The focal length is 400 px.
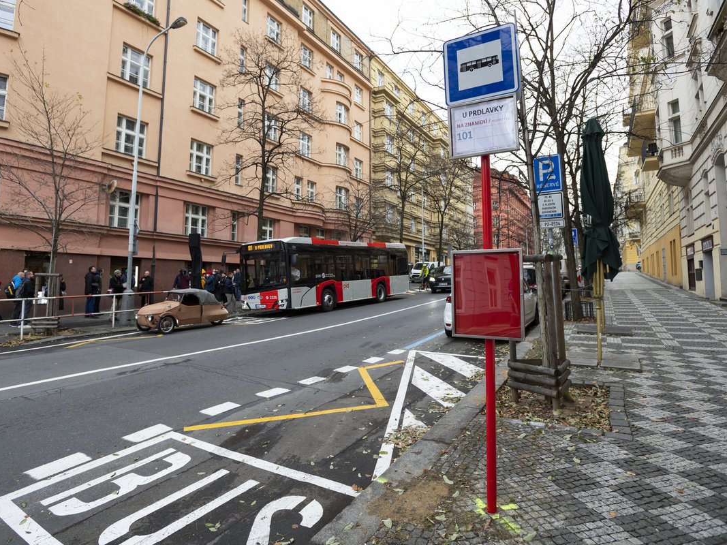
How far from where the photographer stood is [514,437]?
4.07 meters

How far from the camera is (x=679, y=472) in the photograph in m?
3.22

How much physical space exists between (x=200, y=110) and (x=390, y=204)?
17.8m

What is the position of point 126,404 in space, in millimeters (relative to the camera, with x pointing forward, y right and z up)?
(5570, -3286, -1825)

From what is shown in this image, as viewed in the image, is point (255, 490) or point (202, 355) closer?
point (255, 490)

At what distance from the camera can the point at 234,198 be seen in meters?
24.8

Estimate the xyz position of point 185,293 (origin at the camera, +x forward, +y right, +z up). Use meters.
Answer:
(13.65, -6.04, -0.70)

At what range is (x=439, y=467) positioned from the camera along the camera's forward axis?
11.5 ft

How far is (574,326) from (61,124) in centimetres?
1850

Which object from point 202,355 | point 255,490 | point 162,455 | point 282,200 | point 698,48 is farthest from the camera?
point 282,200

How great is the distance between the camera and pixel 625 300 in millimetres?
18924

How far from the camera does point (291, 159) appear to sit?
96.7 ft

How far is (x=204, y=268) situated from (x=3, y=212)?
9442 mm

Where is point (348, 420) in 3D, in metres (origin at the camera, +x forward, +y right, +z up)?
(5.01, -0.19, -1.84)

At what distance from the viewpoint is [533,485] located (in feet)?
10.2

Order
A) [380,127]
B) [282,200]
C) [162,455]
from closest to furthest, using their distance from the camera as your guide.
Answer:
[162,455]
[282,200]
[380,127]

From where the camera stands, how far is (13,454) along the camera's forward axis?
13.2 feet

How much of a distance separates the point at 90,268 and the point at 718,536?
1920 cm

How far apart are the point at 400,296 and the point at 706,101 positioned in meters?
17.1

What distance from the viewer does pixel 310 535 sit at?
274cm

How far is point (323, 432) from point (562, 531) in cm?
272

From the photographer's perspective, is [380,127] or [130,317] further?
[380,127]
